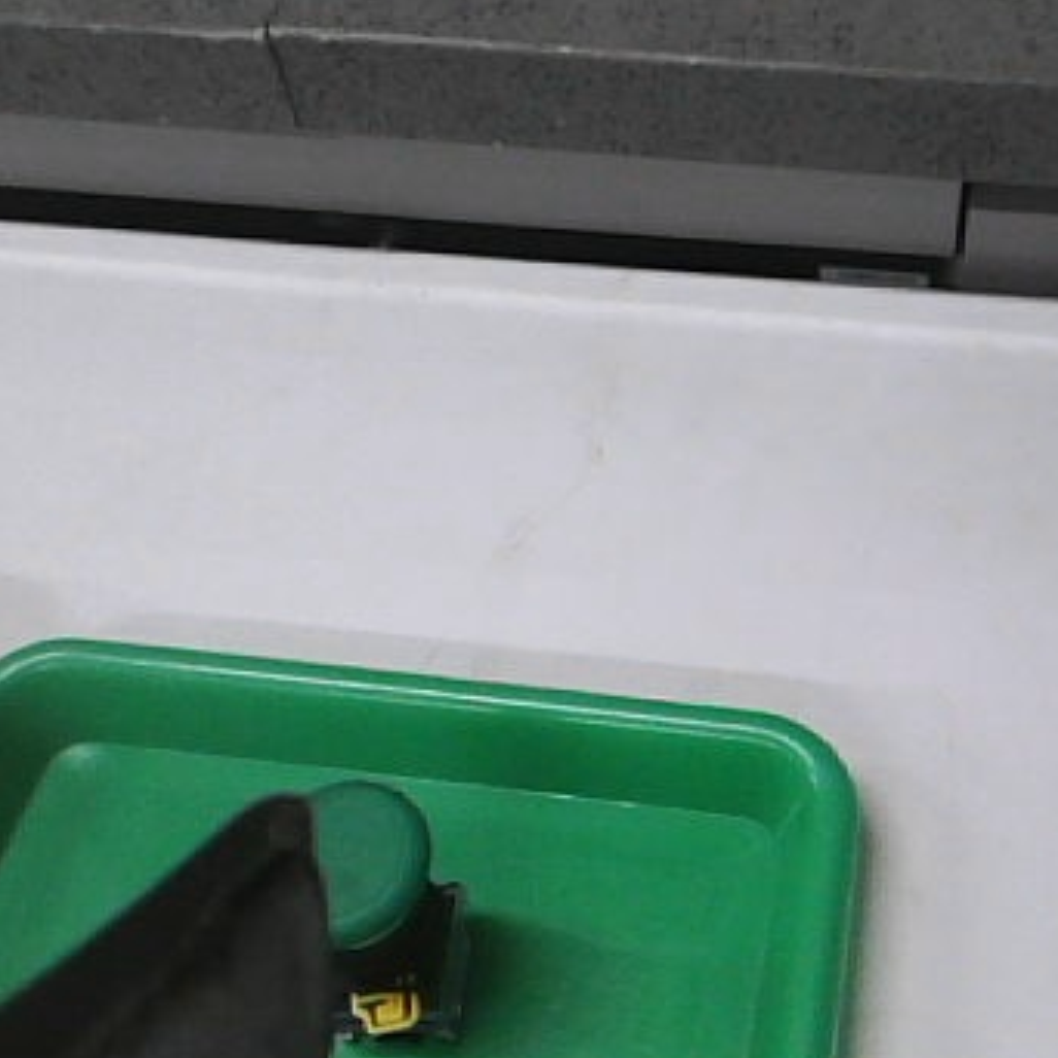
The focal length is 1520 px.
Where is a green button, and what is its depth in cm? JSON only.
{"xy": [372, 833], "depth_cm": 33.7}
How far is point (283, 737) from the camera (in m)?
0.43
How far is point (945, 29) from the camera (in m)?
0.48
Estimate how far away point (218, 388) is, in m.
0.53
